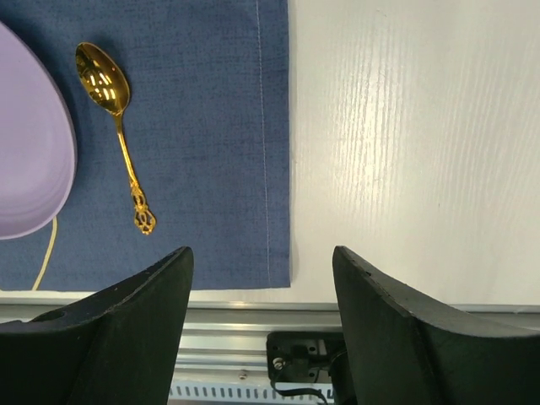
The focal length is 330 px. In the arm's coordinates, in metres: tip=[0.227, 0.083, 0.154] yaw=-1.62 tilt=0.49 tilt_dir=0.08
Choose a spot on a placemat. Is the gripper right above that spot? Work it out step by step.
Placemat: at (203, 62)
Where the gripper would land: (275, 166)
Gap right in the picture ≈ -0.054 m
Gap up in the picture ≈ 0.080 m
Picture right, in the arm's axes = (cos(yaw), sin(yaw)) = (cos(-1.62), sin(-1.62)) = (-0.049, -0.999)
Picture up, in the arm's axes = (-sin(yaw), cos(yaw)) = (0.999, -0.049)
Move = gap right × picture right + gap up × picture up = -0.054 × (-0.049, -0.999) + 0.080 × (0.999, -0.049) = (0.083, 0.050) m
Target = tip + move = (0.227, 0.083) + (0.083, 0.050) = (0.310, 0.133) m
Distance to move = √(0.083² + 0.050²) = 0.097 m
Lined up (within 0.02 m)? 0.097 ≥ 0.02, so no
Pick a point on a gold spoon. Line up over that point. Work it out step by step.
Gold spoon: at (102, 78)
Where the gripper would land: (275, 166)
Gap right in the picture ≈ -0.127 m
Gap up in the picture ≈ 0.070 m
Picture right, in the arm's axes = (cos(yaw), sin(yaw)) = (cos(-1.62), sin(-1.62)) = (-0.049, -0.999)
Picture up, in the arm's axes = (-sin(yaw), cos(yaw)) = (0.999, -0.049)
Move = gap right × picture right + gap up × picture up = -0.127 × (-0.049, -0.999) + 0.070 × (0.999, -0.049) = (0.076, 0.123) m
Target = tip + move = (0.227, 0.083) + (0.076, 0.123) = (0.303, 0.206) m
Distance to move = √(0.076² + 0.123²) = 0.145 m
Already lined up (within 0.02 m)? 0.145 ≥ 0.02, so no
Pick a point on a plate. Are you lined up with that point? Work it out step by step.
Plate: at (38, 149)
Where the gripper would land: (275, 166)
Gap right in the picture ≈ -0.204 m
Gap up in the picture ≈ 0.011 m
Picture right, in the arm's axes = (cos(yaw), sin(yaw)) = (cos(-1.62), sin(-1.62)) = (-0.049, -0.999)
Picture up, in the arm's axes = (-sin(yaw), cos(yaw)) = (0.999, -0.049)
Move = gap right × picture right + gap up × picture up = -0.204 × (-0.049, -0.999) + 0.011 × (0.999, -0.049) = (0.021, 0.203) m
Target = tip + move = (0.227, 0.083) + (0.021, 0.203) = (0.248, 0.286) m
Distance to move = √(0.021² + 0.203²) = 0.204 m
Lined up (within 0.02 m)? 0.204 ≥ 0.02, so no
